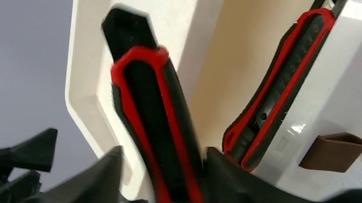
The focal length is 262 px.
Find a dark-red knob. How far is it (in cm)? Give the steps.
Pixel: (332, 150)
Edges: (331, 171), (335, 133)
Apparent span = √((335 - 331)² + (171 - 133)²) = 38 px
Actual span ≈ 2.1 cm
Depth = focal length · actual span / apparent span = 262 · 2.1 / 38 = 14.5 cm
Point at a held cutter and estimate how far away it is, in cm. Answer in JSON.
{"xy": [160, 150], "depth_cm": 12.4}
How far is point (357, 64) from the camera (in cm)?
11.5
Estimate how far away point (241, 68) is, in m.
0.26
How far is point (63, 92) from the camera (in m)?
0.62
